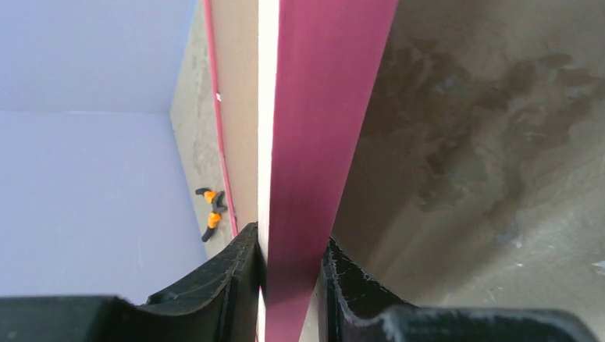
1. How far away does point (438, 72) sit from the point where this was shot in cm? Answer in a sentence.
I'd estimate 22.4cm.
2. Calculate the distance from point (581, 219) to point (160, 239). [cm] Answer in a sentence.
I get 65.8cm.
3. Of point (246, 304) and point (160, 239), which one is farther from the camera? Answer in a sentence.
Point (160, 239) lies farther out.
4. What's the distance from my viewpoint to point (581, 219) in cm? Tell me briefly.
16.5cm.
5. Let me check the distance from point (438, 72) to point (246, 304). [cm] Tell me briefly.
~19.9cm
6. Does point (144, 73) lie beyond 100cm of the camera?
no
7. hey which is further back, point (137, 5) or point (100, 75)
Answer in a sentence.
The more distant is point (100, 75).
